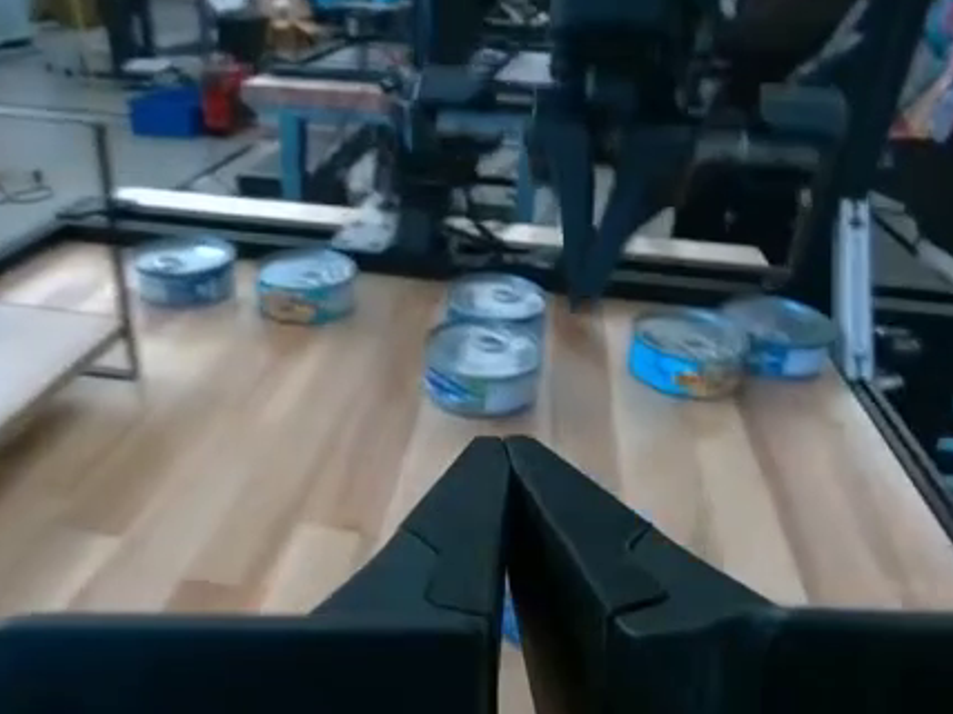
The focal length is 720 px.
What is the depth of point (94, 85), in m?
4.793
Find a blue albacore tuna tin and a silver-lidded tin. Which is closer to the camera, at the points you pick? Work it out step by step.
Blue albacore tuna tin: at (183, 265), depth ≈ 61.4 cm
Silver-lidded tin: at (479, 352), depth ≈ 50.5 cm
Depths: 50.5 < 61.4
Closer: silver-lidded tin
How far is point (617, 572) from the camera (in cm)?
6.5
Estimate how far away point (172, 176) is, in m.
3.613
